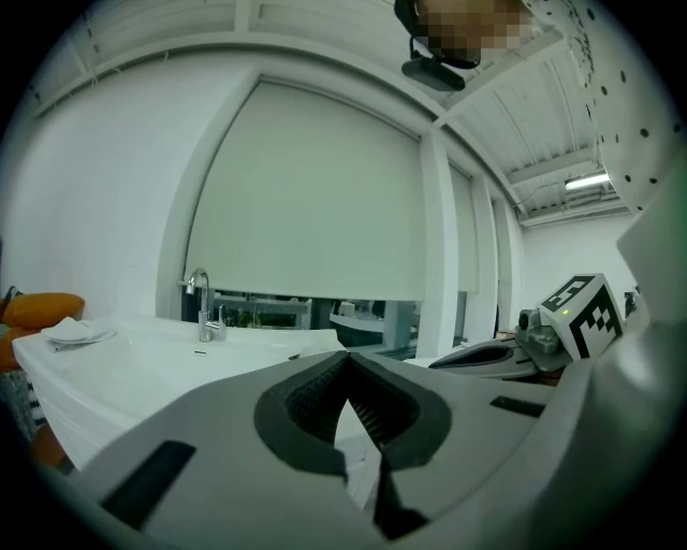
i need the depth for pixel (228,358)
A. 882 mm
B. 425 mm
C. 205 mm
B
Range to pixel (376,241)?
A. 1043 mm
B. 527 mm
A
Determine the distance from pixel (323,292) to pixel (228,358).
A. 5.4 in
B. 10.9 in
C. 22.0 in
C
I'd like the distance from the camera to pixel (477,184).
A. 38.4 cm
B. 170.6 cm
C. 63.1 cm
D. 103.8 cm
B
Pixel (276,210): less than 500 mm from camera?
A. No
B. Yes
A
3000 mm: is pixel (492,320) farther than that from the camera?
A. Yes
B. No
B
